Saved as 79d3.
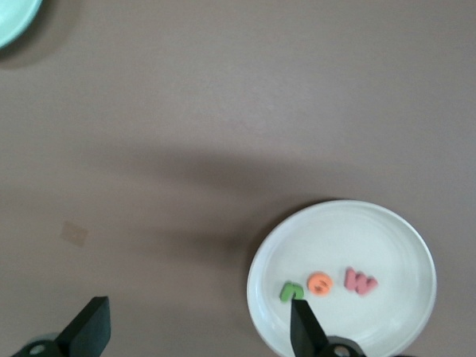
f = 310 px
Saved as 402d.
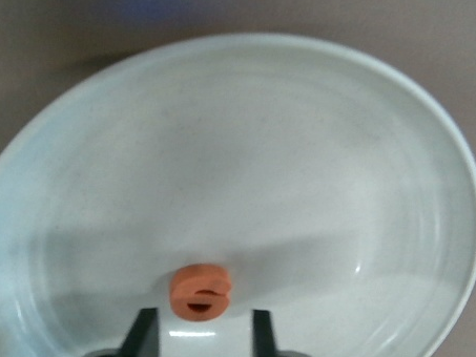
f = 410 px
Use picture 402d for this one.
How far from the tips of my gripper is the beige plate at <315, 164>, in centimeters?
Approx. 8.0 centimetres
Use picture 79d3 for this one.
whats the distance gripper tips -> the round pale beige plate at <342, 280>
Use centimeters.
Approx. 23.5 centimetres
